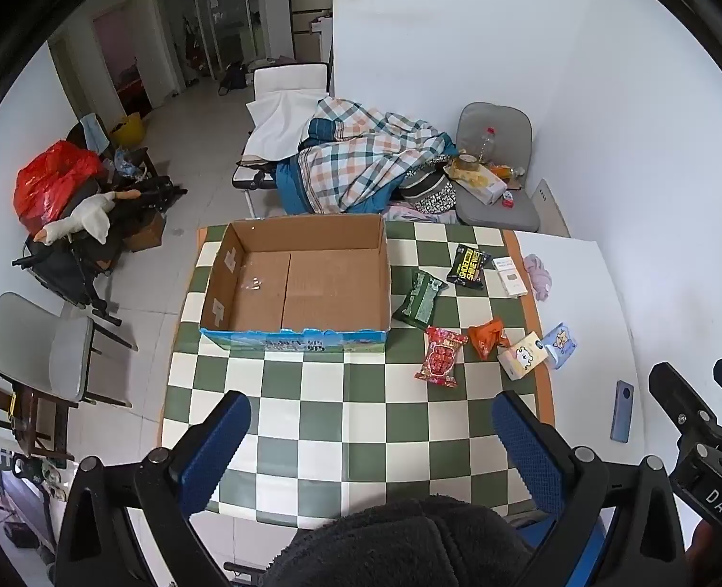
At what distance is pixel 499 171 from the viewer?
1.18 metres

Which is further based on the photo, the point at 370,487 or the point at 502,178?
the point at 502,178

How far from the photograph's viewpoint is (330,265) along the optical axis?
638 mm

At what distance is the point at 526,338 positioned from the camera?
51.9 centimetres

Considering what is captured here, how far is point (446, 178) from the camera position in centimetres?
119.8

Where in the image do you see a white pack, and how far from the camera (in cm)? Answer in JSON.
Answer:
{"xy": [510, 276], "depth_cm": 62.7}

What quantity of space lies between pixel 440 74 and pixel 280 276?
3.559 ft

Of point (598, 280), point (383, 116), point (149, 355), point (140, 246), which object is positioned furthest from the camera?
point (140, 246)

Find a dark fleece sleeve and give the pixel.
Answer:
(392, 550)

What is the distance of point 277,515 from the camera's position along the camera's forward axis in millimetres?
402

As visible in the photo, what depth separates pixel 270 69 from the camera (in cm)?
108.2

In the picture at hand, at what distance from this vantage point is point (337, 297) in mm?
601

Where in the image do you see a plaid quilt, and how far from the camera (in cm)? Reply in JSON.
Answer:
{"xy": [364, 163], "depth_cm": 108.5}

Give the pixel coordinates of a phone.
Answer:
(622, 411)

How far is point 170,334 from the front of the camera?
1.32m

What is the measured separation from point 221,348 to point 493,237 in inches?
27.49

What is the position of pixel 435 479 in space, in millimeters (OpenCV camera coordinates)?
(132, 333, 437)

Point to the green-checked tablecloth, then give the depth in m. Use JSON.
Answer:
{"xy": [350, 426], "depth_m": 0.488}

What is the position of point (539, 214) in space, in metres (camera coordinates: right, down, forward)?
(0.817, -0.375, 1.133)

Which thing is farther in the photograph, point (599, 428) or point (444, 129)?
point (444, 129)

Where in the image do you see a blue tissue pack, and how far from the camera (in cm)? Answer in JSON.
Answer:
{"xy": [562, 344], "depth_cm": 52.4}

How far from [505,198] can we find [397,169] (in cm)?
50.5

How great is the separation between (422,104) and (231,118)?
225.8cm
